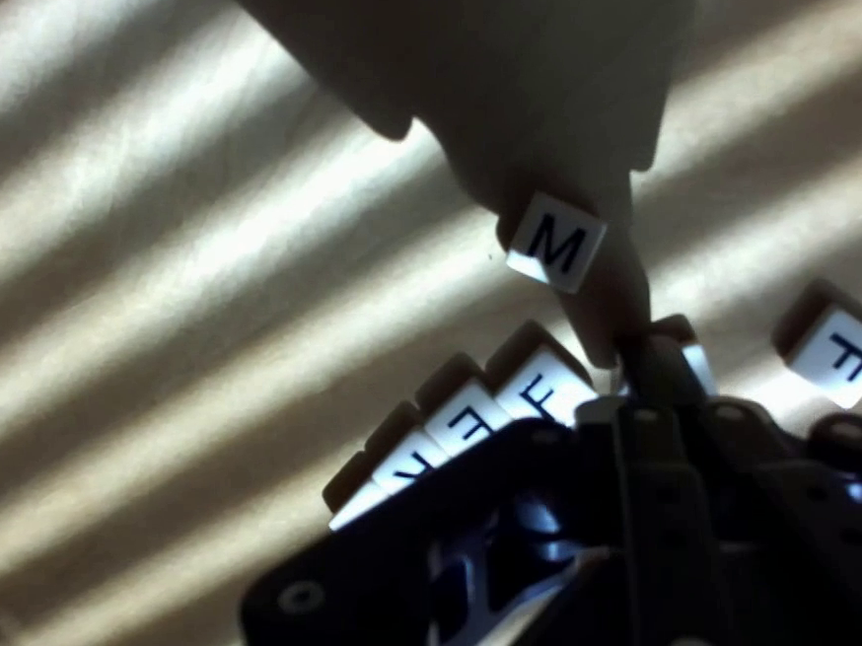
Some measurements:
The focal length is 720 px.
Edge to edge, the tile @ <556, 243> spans 1.8 cm.
